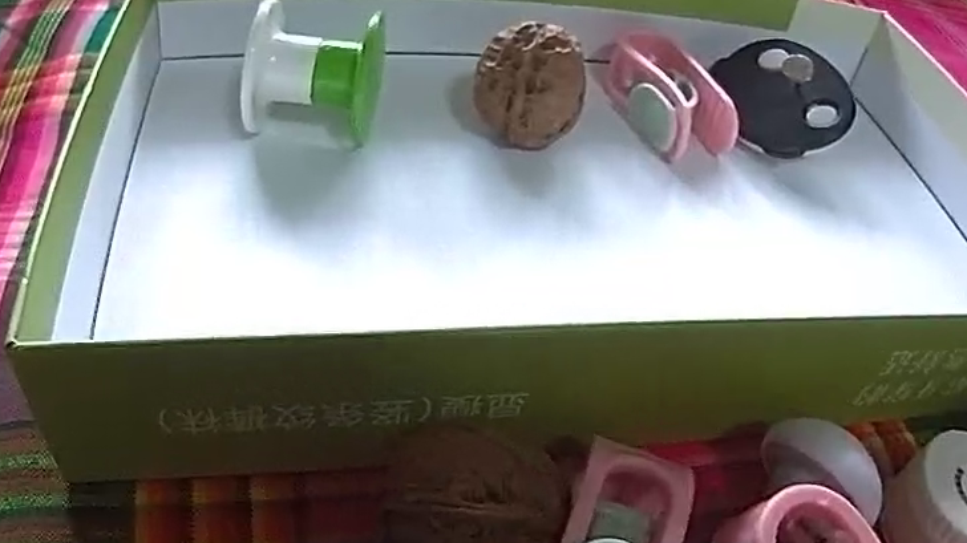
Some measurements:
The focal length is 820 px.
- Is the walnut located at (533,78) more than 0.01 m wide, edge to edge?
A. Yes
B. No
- A.
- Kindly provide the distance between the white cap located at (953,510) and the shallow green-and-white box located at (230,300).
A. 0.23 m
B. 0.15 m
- B.
